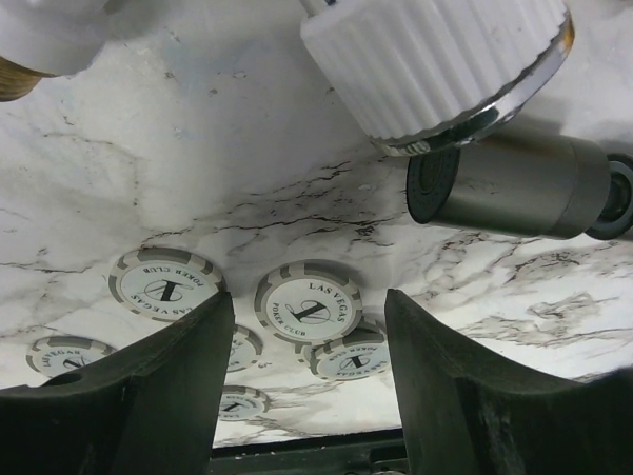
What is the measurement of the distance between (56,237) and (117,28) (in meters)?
0.07

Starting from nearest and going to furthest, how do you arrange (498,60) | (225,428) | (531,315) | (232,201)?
(498,60) → (232,201) → (531,315) → (225,428)

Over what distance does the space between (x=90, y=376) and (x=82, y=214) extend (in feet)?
0.21

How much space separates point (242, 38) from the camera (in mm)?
90

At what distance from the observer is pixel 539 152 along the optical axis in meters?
0.09

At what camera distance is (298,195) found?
0.399 feet

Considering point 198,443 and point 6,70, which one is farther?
point 198,443

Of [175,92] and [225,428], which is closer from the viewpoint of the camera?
[175,92]

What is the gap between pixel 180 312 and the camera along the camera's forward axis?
158 mm

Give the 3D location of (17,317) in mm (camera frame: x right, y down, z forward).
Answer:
(-115, 31, 160)

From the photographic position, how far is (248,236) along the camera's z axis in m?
0.13

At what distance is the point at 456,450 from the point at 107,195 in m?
0.11

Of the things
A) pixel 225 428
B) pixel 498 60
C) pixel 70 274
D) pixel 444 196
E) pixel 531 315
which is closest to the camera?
pixel 498 60

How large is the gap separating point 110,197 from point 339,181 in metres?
0.07

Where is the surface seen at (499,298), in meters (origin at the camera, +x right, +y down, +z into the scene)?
(0.074, 0.025, 0.165)

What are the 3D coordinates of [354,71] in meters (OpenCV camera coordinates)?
(0.006, -0.025, 0.063)

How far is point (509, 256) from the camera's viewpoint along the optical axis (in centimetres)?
14.5

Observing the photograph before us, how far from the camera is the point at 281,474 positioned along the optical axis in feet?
1.09

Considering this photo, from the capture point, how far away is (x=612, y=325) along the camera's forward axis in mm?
185

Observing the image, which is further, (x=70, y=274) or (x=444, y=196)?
(x=70, y=274)

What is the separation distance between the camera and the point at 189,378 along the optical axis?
99 millimetres

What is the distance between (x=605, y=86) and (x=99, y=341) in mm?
196
